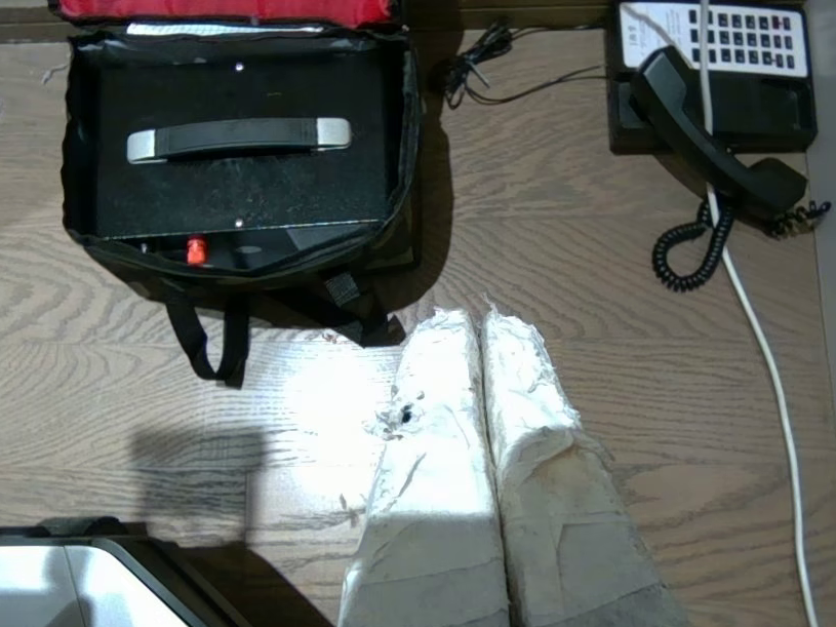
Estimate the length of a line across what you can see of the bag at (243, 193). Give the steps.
Physical size ~ 30.8 cm
Edge pixels: (65, 193), (415, 193)
Size in pixels = 415 - 65 = 350 px
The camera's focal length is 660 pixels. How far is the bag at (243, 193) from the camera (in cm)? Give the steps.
Distance from the camera = focal length * physical size / size in pixels = 660 * 30.8 / 350 = 58.1 cm
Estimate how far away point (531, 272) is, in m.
0.720
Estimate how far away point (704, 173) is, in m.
0.686
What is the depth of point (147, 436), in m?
0.700
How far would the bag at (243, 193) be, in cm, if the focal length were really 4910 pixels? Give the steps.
Distance from the camera = focal length * physical size / size in pixels = 4910 * 30.8 / 350 = 432.1 cm
